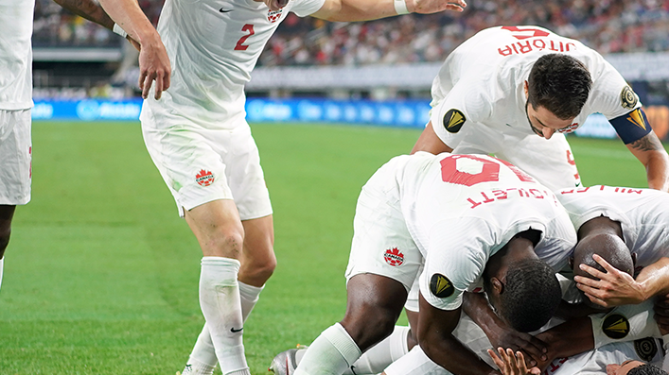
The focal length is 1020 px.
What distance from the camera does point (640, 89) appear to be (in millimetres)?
29836

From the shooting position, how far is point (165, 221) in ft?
41.1

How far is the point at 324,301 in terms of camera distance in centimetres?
791

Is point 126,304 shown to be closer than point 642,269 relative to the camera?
No

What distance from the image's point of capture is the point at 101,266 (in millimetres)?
9369

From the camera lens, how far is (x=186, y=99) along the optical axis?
17.3 feet

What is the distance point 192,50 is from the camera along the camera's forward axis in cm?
527

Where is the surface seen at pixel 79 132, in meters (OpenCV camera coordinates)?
(-7.66, -1.66, 30.80)

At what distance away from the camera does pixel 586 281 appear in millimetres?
3747

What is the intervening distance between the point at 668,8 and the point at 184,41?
38.5 m

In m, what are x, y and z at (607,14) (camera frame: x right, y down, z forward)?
(12.03, -7.61, 44.26)

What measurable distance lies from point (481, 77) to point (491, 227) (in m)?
1.55

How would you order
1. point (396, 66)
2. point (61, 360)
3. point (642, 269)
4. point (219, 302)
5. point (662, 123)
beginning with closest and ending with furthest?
point (642, 269) → point (219, 302) → point (61, 360) → point (662, 123) → point (396, 66)

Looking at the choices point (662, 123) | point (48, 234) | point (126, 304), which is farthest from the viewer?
point (662, 123)

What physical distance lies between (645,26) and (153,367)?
114 ft

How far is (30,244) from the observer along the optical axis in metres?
10.5

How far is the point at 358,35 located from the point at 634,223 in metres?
45.9

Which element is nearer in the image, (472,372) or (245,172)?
(472,372)

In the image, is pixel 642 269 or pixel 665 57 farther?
pixel 665 57

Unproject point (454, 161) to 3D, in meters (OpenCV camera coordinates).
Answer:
(0.50, -0.11, 4.23)

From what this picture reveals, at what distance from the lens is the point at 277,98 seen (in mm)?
46178

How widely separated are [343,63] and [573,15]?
10717 millimetres

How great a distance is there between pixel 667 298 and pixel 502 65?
159 centimetres
